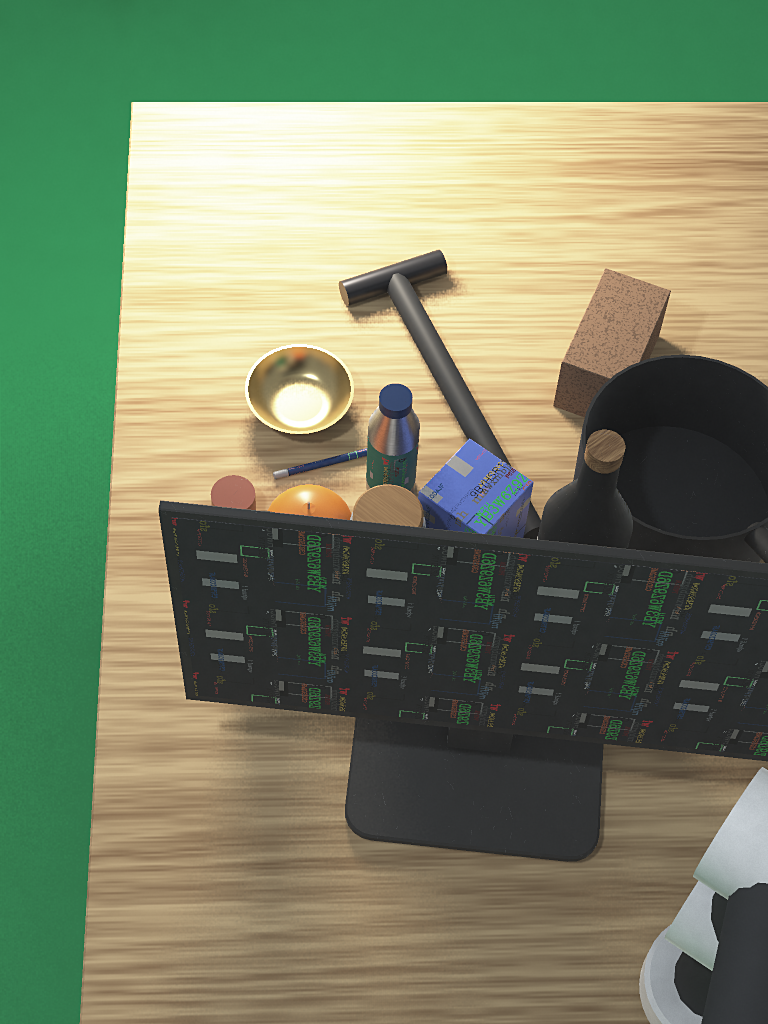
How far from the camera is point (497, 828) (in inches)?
61.44

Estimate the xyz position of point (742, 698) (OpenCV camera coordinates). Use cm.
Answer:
(28.3, 14.7, 143.6)

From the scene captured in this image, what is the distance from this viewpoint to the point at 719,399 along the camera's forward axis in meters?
1.73

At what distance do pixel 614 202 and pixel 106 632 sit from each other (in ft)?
2.37

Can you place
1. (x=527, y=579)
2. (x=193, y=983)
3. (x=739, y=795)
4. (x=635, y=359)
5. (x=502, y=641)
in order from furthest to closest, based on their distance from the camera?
(x=635, y=359), (x=739, y=795), (x=193, y=983), (x=502, y=641), (x=527, y=579)

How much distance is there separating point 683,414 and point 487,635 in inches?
18.67

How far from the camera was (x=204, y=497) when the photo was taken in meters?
1.74

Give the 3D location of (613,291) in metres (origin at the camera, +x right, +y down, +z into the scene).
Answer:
(0.225, -0.216, 1.782)

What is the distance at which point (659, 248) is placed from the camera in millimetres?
1909

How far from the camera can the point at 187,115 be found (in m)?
1.99

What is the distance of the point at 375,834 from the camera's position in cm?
155.4

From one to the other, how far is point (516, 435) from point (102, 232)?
4.877ft

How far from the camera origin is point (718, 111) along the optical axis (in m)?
2.01

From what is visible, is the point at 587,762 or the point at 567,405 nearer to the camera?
the point at 587,762

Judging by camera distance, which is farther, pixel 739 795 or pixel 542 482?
pixel 542 482

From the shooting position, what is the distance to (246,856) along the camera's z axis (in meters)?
1.55

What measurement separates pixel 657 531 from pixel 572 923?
1.132 feet
